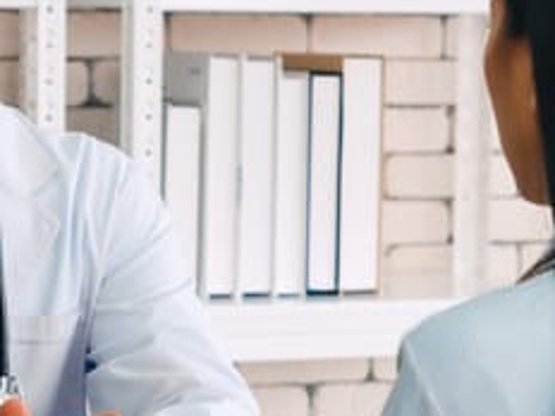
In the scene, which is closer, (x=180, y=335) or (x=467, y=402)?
(x=467, y=402)

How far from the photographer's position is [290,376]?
3.45 meters

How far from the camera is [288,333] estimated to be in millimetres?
2980

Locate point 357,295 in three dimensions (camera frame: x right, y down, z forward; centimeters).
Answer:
(12, 13, 306)

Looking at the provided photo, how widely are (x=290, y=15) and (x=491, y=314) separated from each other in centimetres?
225

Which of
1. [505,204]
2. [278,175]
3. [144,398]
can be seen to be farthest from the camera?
[505,204]

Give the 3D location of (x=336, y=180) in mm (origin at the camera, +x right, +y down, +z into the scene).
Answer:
(86, -40, 3000)

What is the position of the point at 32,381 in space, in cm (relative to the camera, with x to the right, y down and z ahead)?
(-28, 20, 229)

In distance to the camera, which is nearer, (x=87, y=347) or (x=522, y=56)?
(x=522, y=56)

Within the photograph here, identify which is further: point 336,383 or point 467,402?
point 336,383

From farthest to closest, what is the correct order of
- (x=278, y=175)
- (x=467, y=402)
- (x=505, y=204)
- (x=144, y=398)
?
(x=505, y=204), (x=278, y=175), (x=144, y=398), (x=467, y=402)

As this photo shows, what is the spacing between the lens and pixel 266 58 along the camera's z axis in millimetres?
3003

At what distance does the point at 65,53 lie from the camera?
3.12 metres

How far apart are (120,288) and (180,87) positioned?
764 mm

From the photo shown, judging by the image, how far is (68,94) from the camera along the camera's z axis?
10.6 feet

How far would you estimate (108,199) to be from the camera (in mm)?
2341

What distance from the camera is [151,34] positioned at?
9.46ft

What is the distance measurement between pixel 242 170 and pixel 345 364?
64cm

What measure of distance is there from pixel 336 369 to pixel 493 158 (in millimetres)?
445

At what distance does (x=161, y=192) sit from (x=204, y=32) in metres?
0.47

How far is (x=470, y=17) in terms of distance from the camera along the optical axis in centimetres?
334

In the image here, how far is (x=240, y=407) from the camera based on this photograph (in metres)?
2.12

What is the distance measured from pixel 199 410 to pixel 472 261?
1.23 meters
